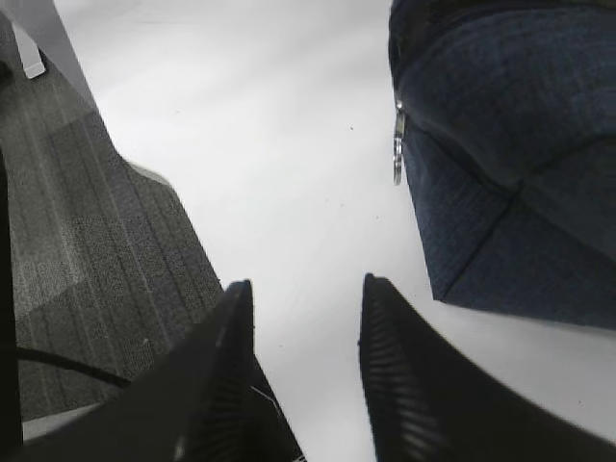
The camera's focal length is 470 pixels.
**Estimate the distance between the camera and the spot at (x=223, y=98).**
36.1 centimeters

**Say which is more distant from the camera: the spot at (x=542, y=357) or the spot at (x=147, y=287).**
the spot at (x=147, y=287)

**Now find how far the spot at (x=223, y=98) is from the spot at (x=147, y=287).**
95.1 centimeters

